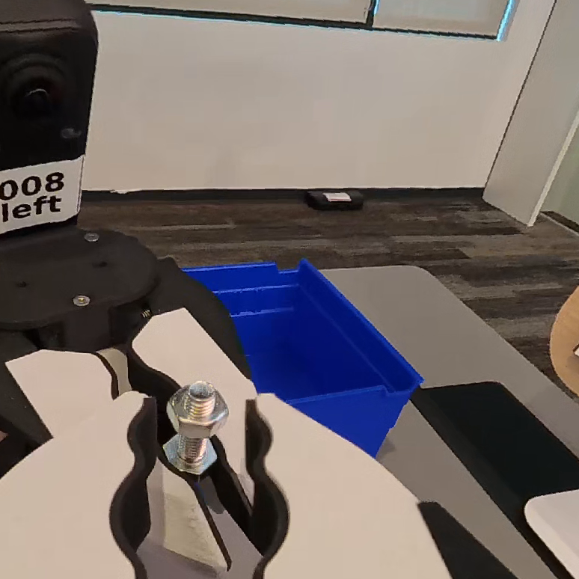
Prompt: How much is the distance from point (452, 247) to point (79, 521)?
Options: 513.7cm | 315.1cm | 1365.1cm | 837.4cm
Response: 315.1cm

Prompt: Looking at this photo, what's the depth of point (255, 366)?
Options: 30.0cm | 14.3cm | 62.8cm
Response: 62.8cm

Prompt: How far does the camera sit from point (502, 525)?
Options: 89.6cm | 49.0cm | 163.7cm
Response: 49.0cm

